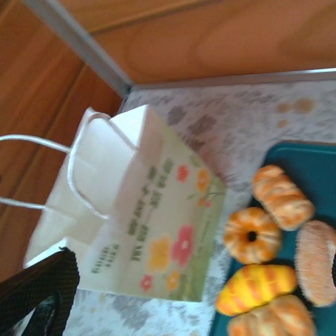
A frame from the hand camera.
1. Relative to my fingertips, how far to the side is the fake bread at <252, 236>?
7.9 cm to the right
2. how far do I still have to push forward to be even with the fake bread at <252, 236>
26.6 cm
